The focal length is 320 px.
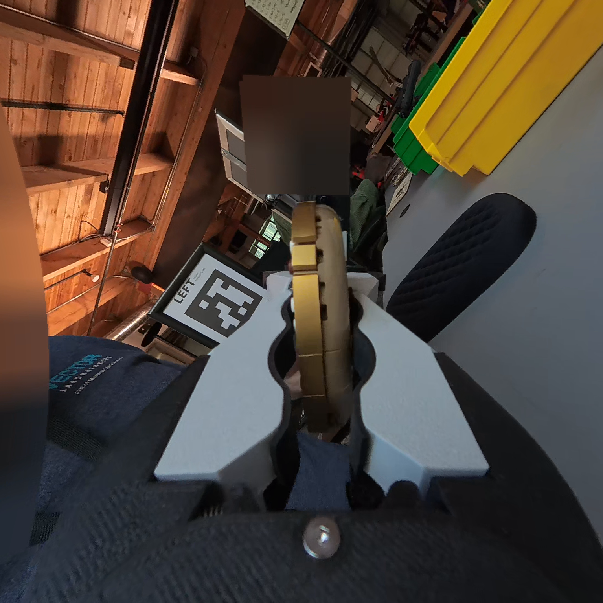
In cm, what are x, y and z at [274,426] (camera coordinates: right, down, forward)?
(-0.6, 2.9, 7.2)

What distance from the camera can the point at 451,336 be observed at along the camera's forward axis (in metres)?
0.261

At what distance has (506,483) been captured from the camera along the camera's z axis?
5.6 centimetres

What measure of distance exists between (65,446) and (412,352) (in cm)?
25.8

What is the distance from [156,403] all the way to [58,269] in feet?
16.744

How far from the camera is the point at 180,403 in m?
0.080

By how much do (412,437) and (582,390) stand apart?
0.131 metres

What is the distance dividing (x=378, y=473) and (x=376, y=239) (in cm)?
112.8

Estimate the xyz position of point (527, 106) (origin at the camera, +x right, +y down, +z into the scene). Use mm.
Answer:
(249, -212, 338)

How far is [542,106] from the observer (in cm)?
33.6

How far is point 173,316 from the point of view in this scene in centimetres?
84.7

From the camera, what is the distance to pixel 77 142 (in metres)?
3.825

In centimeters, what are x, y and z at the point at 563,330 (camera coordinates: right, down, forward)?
(14.8, 1.7, 16.5)

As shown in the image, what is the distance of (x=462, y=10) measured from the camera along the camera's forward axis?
1.385 meters

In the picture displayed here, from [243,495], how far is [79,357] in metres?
0.342

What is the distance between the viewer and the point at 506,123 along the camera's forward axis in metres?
0.349

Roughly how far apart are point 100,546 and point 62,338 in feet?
1.260

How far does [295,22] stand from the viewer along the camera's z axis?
2.114m
